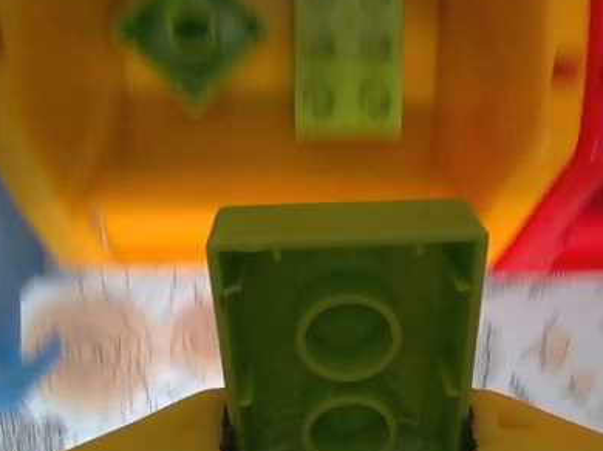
**Say the depth of point (166, 122). (in mm)**
189

**the lime green lego near (348, 349) vs point (558, 224), which is further away
It may not be in the frame, in which case answer "None".**
point (558, 224)

**How far from the camera would you say the orange-yellow container near (501, 64) is in mm? It may not be in the frame, in which case answer "None".**
140

